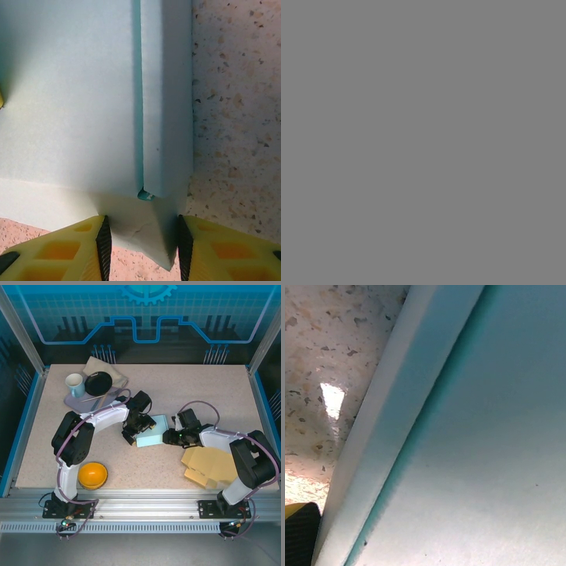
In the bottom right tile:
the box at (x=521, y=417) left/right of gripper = Right.
